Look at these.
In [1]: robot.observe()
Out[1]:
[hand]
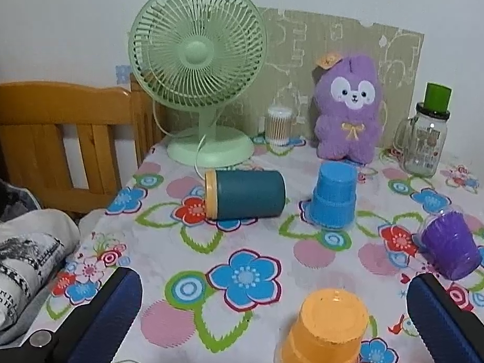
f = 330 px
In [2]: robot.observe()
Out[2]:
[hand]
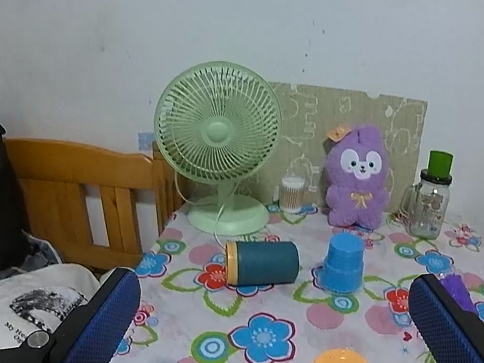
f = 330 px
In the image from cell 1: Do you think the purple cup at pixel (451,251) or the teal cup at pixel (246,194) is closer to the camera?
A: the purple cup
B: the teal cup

A

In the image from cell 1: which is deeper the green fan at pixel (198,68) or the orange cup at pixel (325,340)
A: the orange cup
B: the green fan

B

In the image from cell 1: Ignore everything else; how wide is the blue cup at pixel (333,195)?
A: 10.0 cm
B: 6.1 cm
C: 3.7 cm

B

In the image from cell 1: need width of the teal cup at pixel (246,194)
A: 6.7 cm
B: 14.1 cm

A

